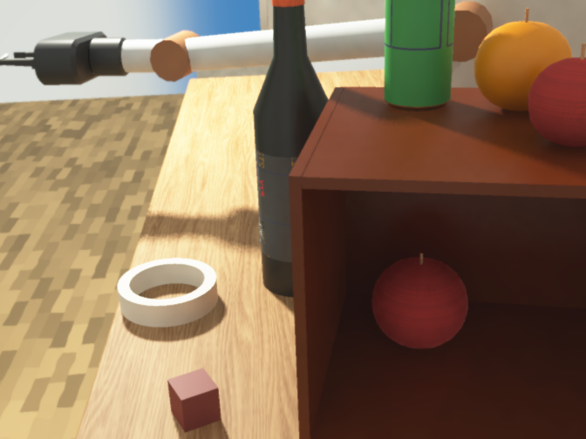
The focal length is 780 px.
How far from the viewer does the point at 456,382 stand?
64.0 cm

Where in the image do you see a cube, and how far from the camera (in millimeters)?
[194, 400], 599 millimeters

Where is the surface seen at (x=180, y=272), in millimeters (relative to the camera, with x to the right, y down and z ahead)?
(-118, 56, 821)

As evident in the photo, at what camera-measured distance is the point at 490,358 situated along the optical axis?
2.198 feet

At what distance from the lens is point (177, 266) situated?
819 mm

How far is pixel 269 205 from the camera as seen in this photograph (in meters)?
0.761

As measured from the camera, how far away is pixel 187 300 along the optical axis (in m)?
0.746

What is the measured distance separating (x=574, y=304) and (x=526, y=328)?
0.063 meters

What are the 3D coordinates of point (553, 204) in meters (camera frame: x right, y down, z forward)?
(0.231, -0.014, 0.703)

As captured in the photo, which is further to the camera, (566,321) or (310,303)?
(566,321)

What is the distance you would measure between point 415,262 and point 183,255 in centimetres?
31.5

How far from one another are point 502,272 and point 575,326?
79 millimetres

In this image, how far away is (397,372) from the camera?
656mm

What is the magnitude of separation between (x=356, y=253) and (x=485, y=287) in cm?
12.6

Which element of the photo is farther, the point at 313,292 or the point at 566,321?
the point at 566,321

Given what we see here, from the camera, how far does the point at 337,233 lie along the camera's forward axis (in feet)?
2.279

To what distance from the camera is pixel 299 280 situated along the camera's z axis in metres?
0.528
